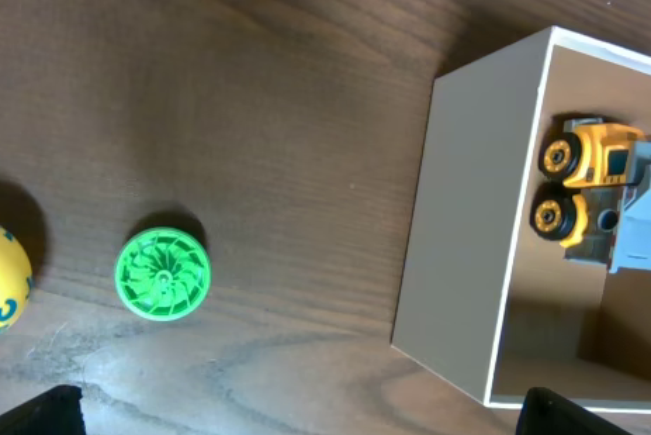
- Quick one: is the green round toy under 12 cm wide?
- yep
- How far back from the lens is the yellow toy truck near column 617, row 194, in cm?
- 28.9 cm
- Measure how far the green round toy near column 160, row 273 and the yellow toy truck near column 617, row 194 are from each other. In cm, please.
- 28.6 cm
